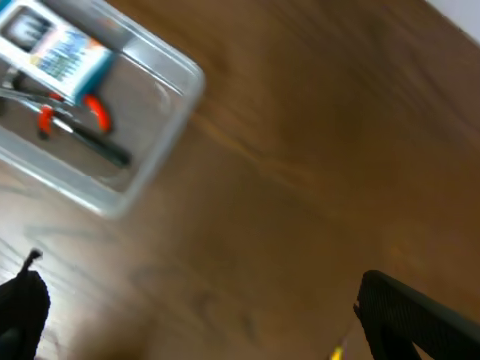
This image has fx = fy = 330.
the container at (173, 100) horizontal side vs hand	Left.
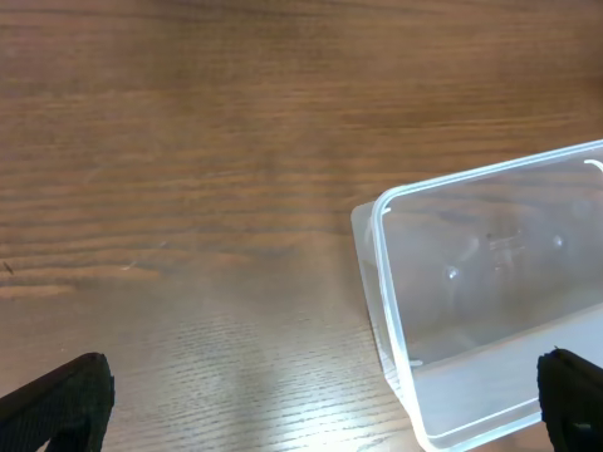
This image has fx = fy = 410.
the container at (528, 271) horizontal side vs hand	Right.
